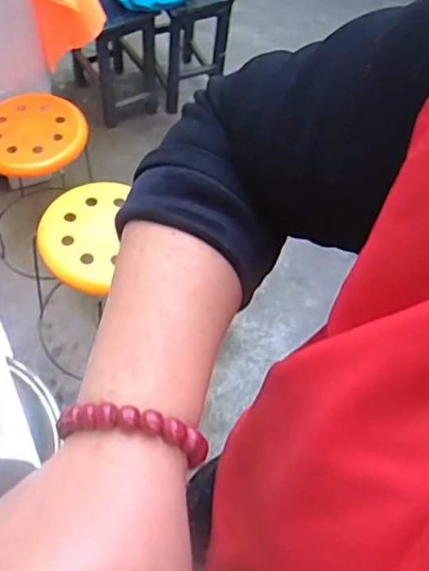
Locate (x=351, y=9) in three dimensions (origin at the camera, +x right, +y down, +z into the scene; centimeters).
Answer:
(53.3, -112.3, 226.1)

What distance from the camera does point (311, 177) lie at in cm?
31.7

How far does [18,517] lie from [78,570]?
0.115 feet

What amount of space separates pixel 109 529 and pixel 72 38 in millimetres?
1237

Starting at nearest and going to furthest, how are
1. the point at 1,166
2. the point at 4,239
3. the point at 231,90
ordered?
the point at 231,90 → the point at 1,166 → the point at 4,239

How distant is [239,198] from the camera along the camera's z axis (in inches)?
12.11

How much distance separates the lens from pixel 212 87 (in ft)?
1.060

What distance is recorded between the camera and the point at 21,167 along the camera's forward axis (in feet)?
3.861

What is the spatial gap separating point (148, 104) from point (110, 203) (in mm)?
787

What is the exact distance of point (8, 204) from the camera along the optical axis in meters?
1.537

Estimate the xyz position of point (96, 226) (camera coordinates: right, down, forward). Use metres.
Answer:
(-0.247, -0.125, 1.112)

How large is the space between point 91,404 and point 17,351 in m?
1.199

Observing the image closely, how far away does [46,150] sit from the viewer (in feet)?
3.929

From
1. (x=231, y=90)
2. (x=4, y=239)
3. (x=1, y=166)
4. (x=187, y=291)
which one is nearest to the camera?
(x=187, y=291)

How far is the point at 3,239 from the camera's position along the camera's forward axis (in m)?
1.487

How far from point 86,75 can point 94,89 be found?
122mm

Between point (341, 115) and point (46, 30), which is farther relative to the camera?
point (46, 30)

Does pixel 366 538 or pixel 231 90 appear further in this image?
pixel 231 90

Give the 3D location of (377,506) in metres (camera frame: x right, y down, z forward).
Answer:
(0.054, 0.076, 0.229)

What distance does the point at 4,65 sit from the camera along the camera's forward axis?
4.154 ft

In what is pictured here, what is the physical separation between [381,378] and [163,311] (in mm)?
94

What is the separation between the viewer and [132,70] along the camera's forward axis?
1.900 metres

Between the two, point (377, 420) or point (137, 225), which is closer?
point (377, 420)
